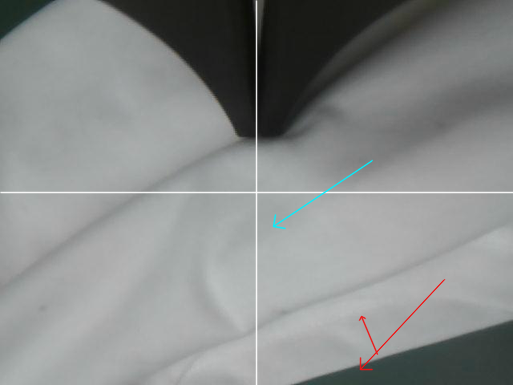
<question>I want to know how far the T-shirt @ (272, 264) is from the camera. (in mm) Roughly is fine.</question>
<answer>127mm</answer>
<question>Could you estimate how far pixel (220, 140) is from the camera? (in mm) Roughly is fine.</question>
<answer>136mm</answer>
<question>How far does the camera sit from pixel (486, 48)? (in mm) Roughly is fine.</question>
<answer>105mm</answer>
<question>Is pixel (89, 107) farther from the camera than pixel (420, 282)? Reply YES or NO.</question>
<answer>YES</answer>
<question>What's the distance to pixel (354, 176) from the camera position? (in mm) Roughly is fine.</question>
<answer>115mm</answer>
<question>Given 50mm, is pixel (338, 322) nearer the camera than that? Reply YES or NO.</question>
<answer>NO</answer>
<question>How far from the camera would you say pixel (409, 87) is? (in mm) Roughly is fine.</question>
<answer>111mm</answer>
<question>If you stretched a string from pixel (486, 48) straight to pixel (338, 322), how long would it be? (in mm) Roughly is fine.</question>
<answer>89mm</answer>
